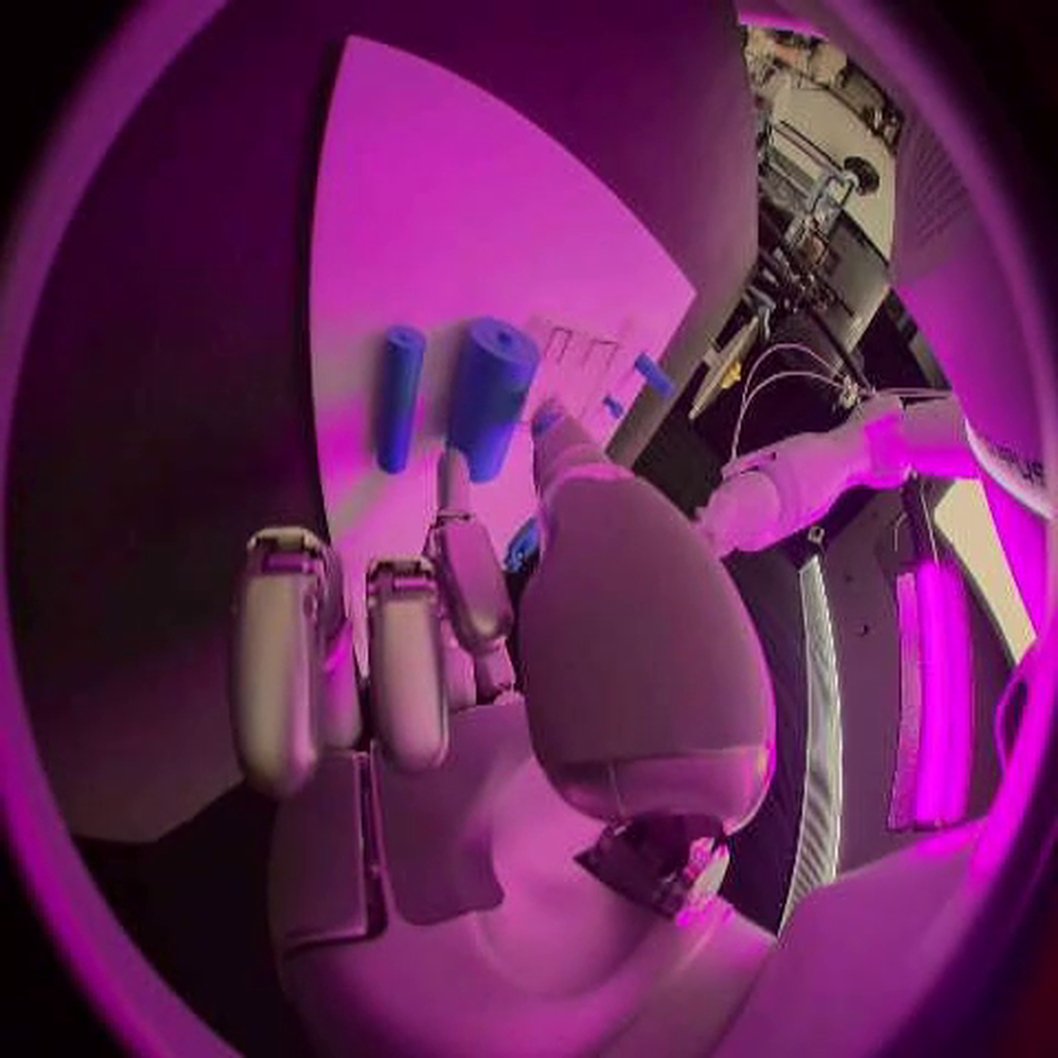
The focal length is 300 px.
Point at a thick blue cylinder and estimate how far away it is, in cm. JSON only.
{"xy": [497, 364], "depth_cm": 11.0}
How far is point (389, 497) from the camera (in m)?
0.155
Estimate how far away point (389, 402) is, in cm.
10.1
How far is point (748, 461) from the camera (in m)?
0.358
